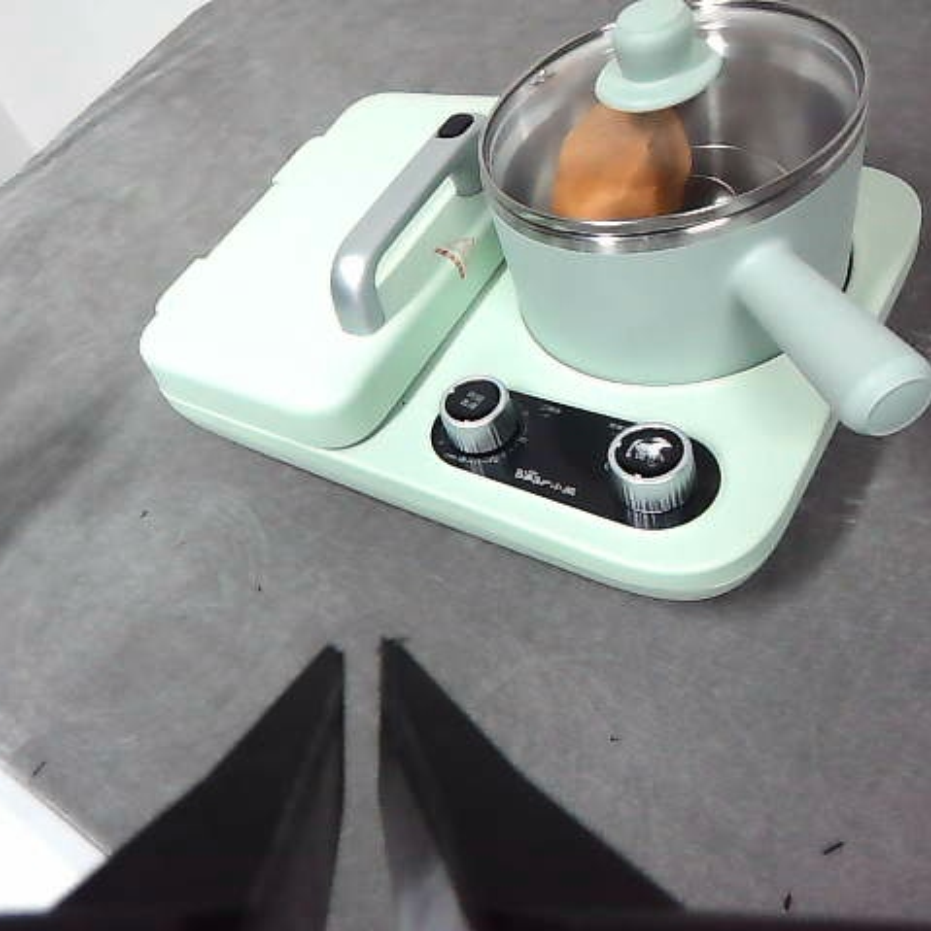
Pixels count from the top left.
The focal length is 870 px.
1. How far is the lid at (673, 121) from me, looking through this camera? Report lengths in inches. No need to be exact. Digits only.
15
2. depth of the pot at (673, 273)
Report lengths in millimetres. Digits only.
347
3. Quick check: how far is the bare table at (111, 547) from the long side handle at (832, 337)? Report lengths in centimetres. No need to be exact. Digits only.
40
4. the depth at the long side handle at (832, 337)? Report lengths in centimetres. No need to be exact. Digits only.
31
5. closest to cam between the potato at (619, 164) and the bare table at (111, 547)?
potato
